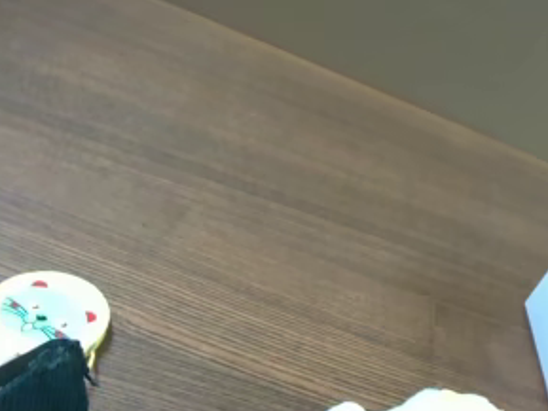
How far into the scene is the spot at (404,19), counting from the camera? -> 565mm from the camera.
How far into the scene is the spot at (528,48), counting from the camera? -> 552mm from the camera.
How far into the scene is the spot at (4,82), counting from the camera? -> 429mm from the camera.
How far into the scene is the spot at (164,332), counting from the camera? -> 310mm from the camera.
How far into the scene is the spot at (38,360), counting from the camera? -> 93mm from the camera.
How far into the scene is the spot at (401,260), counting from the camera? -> 405mm from the camera.
